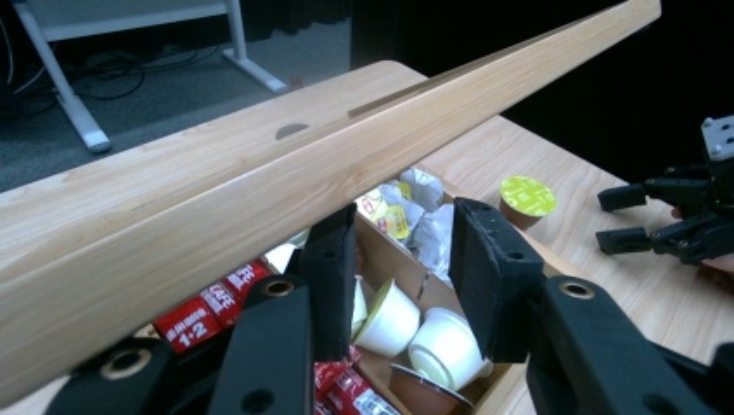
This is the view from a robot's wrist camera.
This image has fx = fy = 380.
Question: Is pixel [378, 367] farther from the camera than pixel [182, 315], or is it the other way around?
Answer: pixel [378, 367]

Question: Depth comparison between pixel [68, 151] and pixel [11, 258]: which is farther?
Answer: pixel [68, 151]

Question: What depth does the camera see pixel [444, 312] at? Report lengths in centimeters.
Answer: 23.6 cm

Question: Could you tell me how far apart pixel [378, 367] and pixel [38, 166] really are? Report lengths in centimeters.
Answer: 153.9 cm

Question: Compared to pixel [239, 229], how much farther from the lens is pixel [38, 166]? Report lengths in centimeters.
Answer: 120.4 cm

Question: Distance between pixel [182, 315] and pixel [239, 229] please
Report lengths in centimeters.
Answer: 15.7 cm

